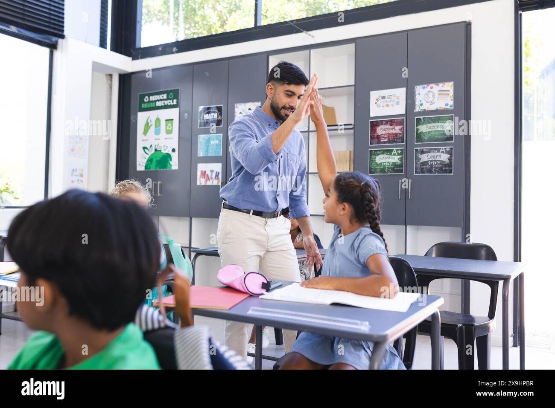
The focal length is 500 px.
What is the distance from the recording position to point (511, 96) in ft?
12.5

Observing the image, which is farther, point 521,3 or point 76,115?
point 76,115

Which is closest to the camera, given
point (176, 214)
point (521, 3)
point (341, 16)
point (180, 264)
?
point (180, 264)

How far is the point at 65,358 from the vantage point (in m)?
0.77

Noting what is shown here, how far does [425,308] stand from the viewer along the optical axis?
1466 mm

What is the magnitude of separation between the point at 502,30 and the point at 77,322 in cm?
401

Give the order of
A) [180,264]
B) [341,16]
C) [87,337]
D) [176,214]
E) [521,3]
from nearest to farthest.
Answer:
[87,337] < [180,264] < [521,3] < [341,16] < [176,214]

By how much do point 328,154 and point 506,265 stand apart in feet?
4.03

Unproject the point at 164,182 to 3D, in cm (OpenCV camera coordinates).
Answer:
(-124, -24, 547)

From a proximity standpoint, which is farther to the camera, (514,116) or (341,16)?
(341,16)

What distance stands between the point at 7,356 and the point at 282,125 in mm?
2584

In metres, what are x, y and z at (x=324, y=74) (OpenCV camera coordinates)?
(0.46, -1.25, 4.82)

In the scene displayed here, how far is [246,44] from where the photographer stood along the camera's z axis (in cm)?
502

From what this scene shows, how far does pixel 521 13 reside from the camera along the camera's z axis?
3842mm

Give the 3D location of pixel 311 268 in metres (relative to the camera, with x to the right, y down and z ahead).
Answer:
(0.21, 0.39, 3.05)

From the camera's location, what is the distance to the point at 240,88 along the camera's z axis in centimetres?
497

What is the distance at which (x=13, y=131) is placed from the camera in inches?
194

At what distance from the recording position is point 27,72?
5.07 meters

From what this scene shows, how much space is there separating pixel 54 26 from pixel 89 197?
17.2ft

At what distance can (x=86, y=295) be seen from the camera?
663 mm

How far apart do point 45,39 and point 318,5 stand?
282 centimetres

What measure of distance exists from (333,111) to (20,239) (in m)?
4.21

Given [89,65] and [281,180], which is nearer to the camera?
[281,180]
